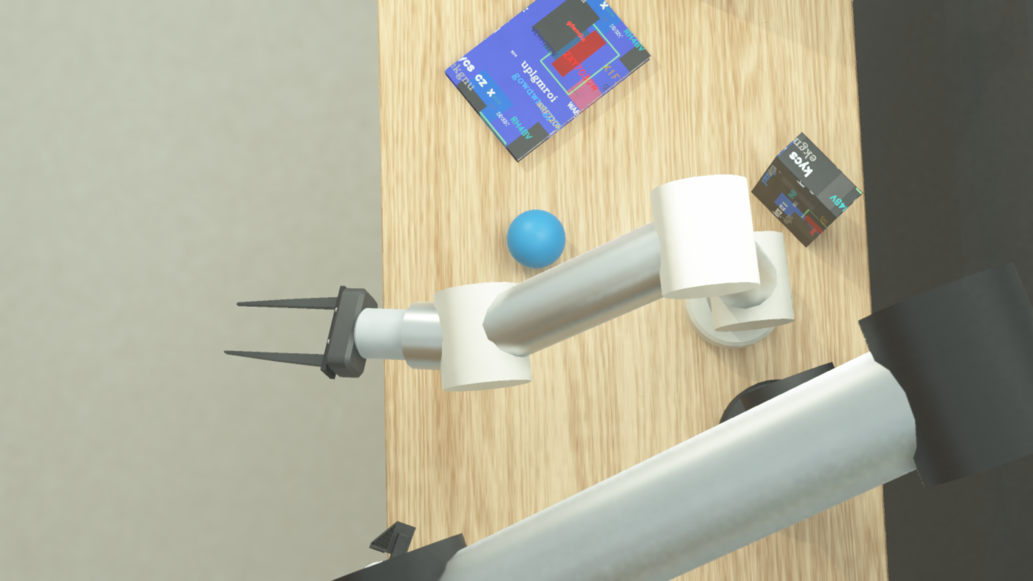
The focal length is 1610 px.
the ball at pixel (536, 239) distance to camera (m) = 1.78
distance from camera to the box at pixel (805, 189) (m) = 1.68
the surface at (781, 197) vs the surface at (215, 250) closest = surface at (781, 197)
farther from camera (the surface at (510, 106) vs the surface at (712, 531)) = surface at (510, 106)
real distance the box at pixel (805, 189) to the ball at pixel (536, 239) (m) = 0.30
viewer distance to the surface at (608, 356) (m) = 1.83
